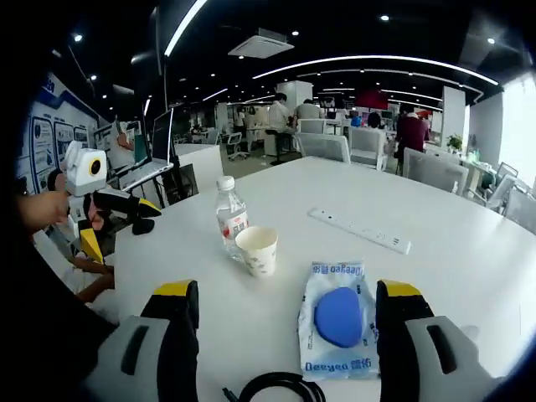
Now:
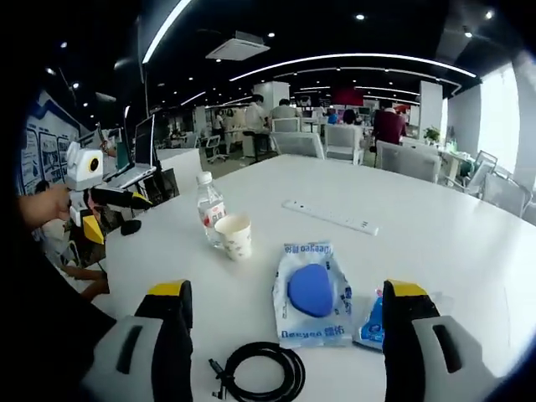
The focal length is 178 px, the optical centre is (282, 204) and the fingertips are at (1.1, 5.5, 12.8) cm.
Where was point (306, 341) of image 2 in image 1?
[331, 374]
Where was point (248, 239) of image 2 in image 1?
[273, 255]
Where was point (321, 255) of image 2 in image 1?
[352, 277]
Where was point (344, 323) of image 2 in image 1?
[372, 355]
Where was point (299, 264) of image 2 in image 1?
[328, 286]
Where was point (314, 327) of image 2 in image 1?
[340, 359]
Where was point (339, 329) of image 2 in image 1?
[366, 362]
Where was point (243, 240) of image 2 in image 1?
[267, 257]
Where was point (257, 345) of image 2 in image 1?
[277, 376]
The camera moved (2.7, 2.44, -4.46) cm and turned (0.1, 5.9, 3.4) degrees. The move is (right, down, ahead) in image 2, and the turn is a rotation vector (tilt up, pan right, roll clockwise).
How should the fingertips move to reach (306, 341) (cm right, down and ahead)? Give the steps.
In image 1: (331, 374)
Lens distortion: too large to triangulate
Depth by eye ≈ 19.1 cm
Right of the camera ≈ 3.2 cm
Down from the camera ≈ 19.0 cm
Offset = (right, down, depth) − fingertips = (3.2, 19.0, 19.1) − (1.1, 5.5, 12.8) = (2.1, 13.5, 6.3) cm
Would the fingertips close on that exact spot? no
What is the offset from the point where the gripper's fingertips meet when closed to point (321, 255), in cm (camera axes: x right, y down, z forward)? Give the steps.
In image 1: (352, 277)
Lens distortion: too large to triangulate
Depth by eye ≈ 35.3 cm
Right of the camera ≈ 7.9 cm
Down from the camera ≈ 10.5 cm
Offset = (right, down, depth) − fingertips = (7.9, 10.5, 35.3) − (1.1, 5.5, 12.8) = (6.8, 5.0, 22.5) cm
Would the fingertips close on that exact spot? no
